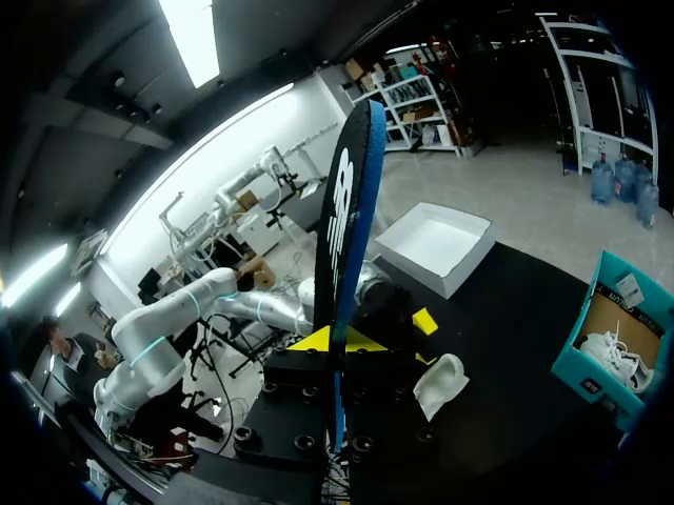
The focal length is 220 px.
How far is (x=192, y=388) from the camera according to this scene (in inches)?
76.04

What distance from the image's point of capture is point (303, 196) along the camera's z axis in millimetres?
2409

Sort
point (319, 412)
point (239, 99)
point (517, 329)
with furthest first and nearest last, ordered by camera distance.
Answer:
1. point (239, 99)
2. point (517, 329)
3. point (319, 412)

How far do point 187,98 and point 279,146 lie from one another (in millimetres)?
2221

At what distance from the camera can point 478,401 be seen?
1.140ft

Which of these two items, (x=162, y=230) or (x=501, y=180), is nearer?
(x=501, y=180)

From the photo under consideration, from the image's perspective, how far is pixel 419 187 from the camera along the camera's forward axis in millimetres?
2863

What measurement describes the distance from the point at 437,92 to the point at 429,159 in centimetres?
123.7

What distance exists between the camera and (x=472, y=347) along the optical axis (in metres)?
0.464

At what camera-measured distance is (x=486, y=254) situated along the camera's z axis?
645 mm

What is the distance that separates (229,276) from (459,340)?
67.8 centimetres

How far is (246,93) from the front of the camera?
350.0 centimetres

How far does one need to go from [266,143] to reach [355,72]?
2.438 m

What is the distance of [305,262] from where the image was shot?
9.579ft

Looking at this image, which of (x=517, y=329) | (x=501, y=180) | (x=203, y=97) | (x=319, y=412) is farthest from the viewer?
(x=203, y=97)

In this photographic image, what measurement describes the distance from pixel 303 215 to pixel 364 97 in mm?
3499

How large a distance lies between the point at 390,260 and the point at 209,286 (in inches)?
25.70

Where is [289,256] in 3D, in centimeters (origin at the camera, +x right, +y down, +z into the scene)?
(-75.7, 12.2, 334.9)

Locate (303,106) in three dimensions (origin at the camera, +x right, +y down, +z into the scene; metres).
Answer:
(-0.753, -3.052, 4.081)

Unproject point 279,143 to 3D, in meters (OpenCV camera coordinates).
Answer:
(-1.221, -2.161, 4.144)

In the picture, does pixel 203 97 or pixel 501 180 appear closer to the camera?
pixel 501 180

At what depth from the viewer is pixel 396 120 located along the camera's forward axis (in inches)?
145.27

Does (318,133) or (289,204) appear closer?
(289,204)
